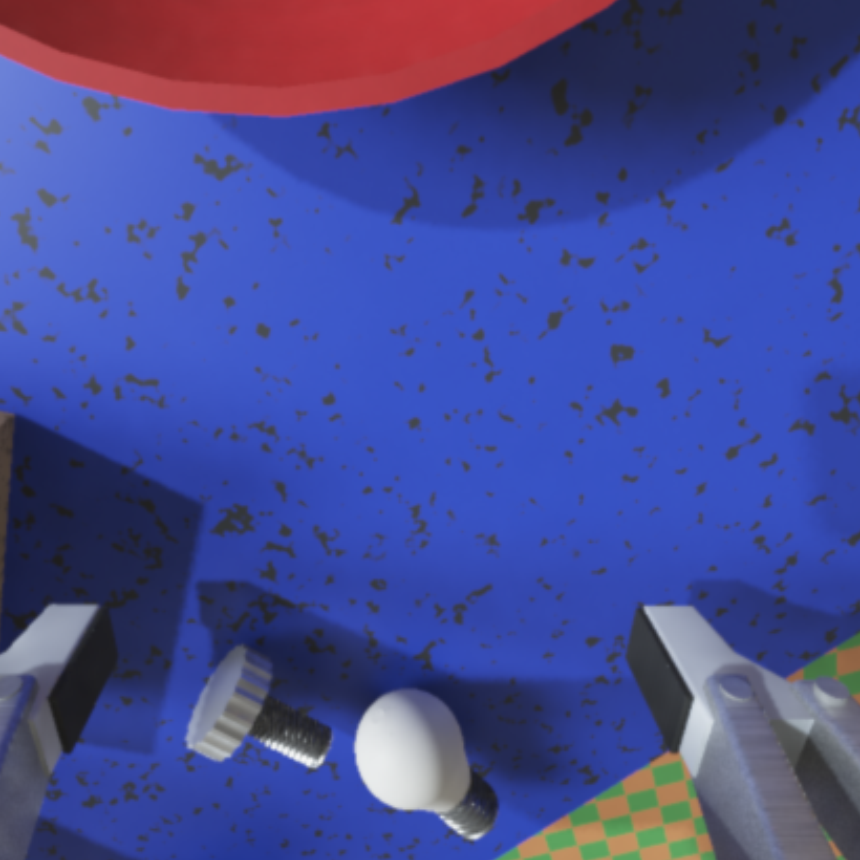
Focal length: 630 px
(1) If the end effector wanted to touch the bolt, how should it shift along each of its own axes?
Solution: Left by 0.029 m, then down by 0.025 m, then forward by 0.005 m
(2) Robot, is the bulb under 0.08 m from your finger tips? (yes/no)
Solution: Yes
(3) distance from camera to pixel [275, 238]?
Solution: 0.117 m
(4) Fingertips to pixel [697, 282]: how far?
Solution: 0.092 m
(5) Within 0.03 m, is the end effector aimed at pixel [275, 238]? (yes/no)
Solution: No
